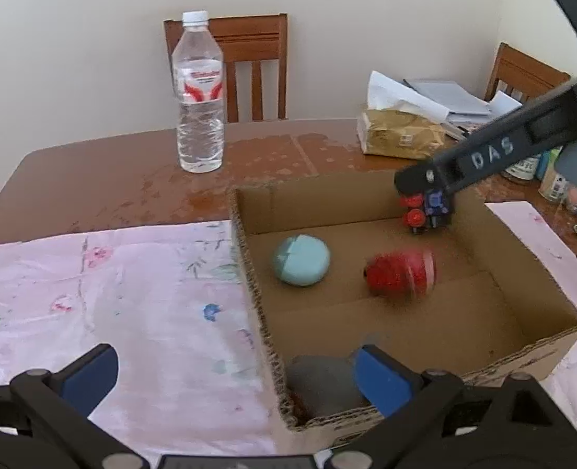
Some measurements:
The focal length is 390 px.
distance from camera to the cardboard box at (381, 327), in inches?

12.3in

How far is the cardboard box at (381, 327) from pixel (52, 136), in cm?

131.6cm

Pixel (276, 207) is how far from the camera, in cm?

39.2cm

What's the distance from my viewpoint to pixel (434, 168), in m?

0.189m

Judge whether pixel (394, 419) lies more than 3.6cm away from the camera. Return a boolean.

True

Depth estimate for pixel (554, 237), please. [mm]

459mm

